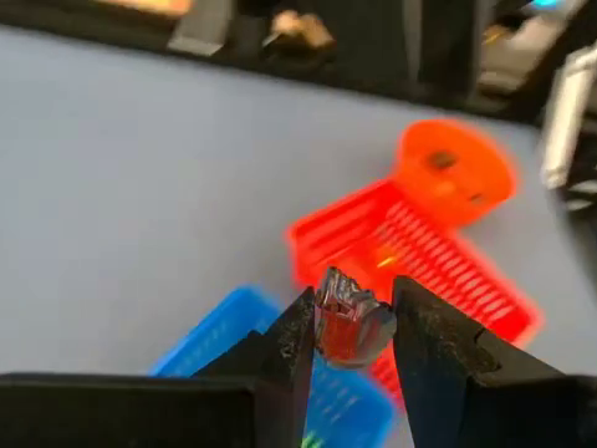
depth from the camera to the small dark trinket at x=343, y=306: 9.6 centimetres
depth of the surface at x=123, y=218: 31.8 centimetres
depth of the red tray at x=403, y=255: 34.0 centimetres
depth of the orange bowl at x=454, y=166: 43.9 centimetres
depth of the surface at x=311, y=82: 48.3 centimetres
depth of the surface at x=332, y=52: 50.8 centimetres
